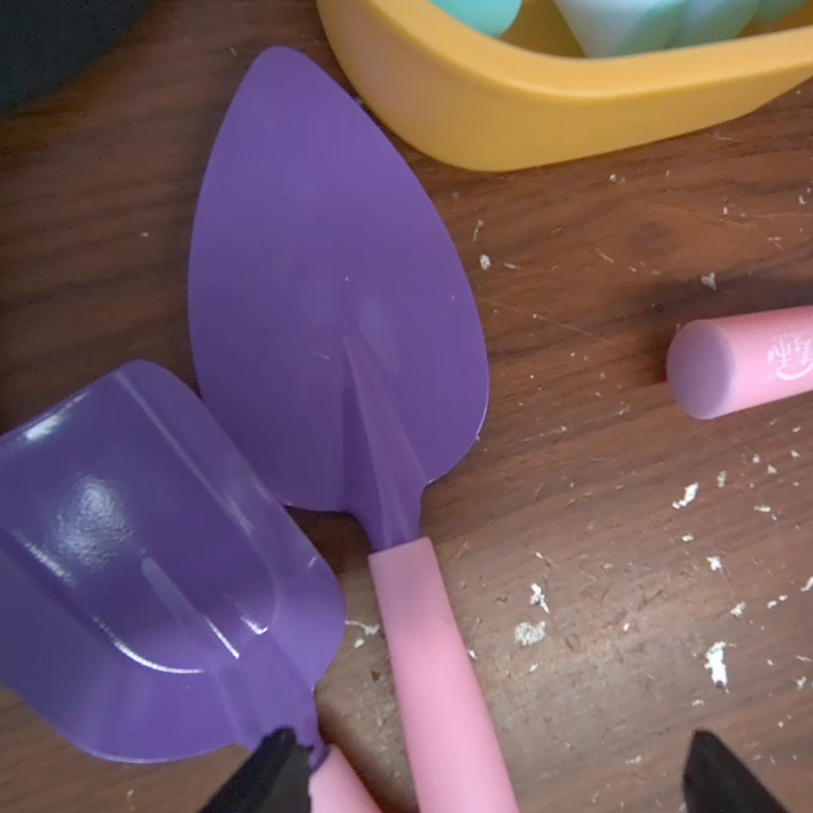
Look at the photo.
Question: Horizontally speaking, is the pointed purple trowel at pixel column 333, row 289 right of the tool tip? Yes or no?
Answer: No

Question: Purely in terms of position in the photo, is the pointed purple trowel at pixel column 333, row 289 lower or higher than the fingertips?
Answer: In the photo, the pointed purple trowel at pixel column 333, row 289 appears higher than the fingertips.

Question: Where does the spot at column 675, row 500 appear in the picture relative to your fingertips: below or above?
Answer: In the picture, the spot at column 675, row 500 is above the fingertips.

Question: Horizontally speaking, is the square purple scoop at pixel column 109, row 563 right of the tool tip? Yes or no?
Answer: No

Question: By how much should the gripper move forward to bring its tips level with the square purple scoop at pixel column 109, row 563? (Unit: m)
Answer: It's 0.034 meters.

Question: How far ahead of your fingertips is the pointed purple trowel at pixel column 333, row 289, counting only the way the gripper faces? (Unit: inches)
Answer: 2.9 inches along the approach axis.

